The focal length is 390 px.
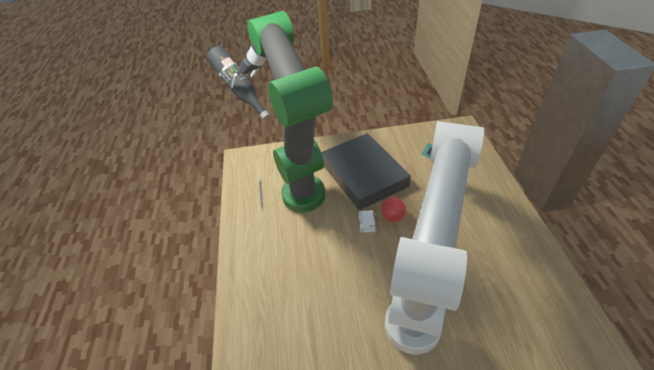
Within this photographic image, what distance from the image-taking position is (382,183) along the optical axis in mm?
1183

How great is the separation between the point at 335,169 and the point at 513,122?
1.88 m

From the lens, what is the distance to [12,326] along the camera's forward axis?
5.967 feet

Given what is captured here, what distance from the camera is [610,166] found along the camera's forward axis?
2286 mm

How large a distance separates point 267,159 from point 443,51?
1.86 metres

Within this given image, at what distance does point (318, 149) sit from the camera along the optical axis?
3.555 feet

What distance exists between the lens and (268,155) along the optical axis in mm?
1379

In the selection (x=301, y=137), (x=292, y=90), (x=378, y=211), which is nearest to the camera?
(x=292, y=90)

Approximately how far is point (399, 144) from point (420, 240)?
753 millimetres

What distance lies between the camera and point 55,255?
2.08m

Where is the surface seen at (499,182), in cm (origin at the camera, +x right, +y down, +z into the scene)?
(54.2, -0.8, 122.7)

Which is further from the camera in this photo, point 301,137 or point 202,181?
point 202,181

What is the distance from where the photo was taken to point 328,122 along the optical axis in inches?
107.46

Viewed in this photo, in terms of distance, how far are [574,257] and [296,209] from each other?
59.16 inches

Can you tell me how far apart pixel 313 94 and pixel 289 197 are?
42.7 centimetres

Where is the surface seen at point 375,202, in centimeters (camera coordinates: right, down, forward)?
(14.8, 5.3, 119.5)

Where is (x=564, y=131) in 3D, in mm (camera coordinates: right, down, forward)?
(1098, -247, 1801)

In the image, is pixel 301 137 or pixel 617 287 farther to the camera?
pixel 617 287

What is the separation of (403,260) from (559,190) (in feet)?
5.61

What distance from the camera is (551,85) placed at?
1.85m

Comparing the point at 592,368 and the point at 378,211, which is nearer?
the point at 592,368

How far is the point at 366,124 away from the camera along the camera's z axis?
2.69 meters

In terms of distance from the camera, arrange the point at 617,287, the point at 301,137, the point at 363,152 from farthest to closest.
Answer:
1. the point at 617,287
2. the point at 363,152
3. the point at 301,137
